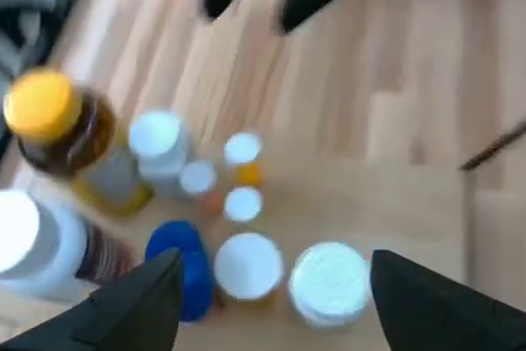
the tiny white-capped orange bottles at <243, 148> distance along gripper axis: 8.8 inches
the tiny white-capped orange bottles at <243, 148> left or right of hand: left
